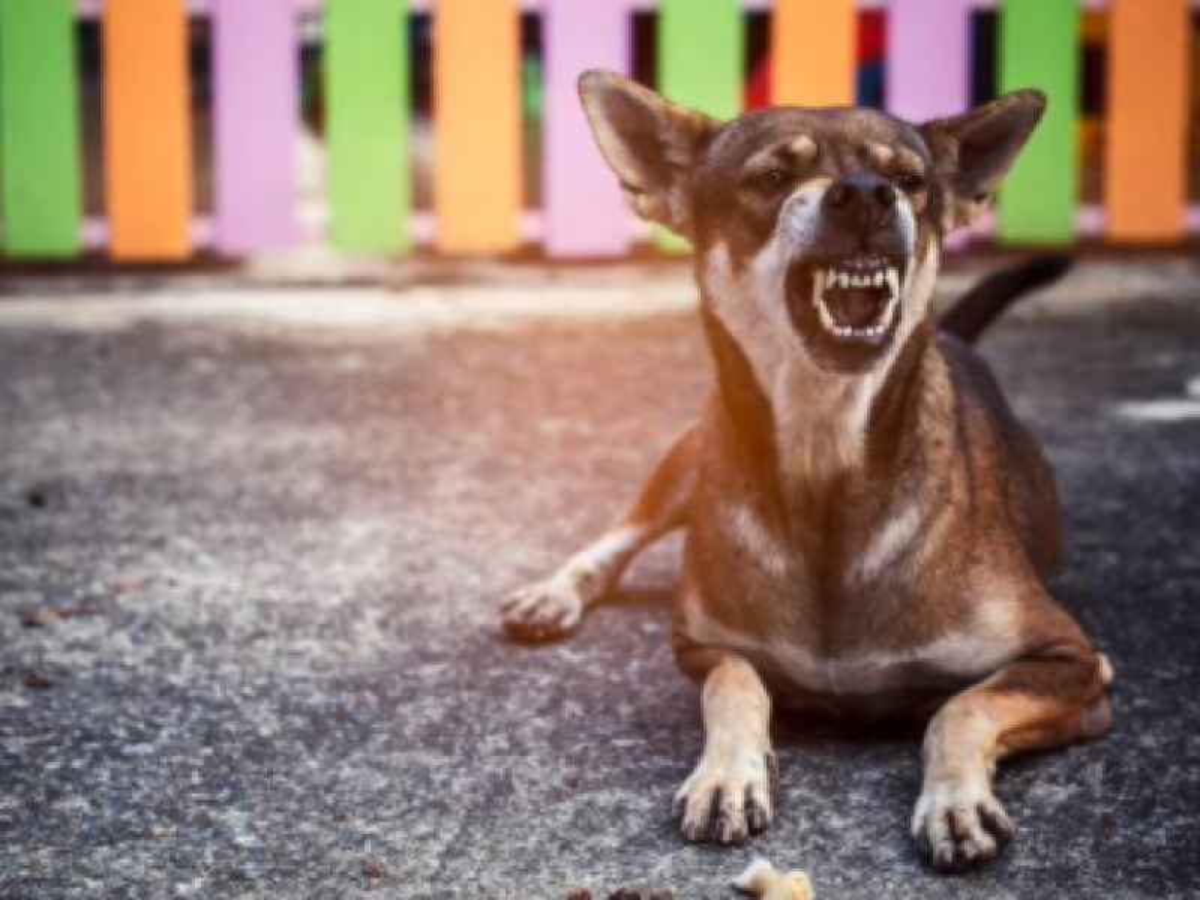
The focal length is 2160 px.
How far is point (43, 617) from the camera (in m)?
4.512
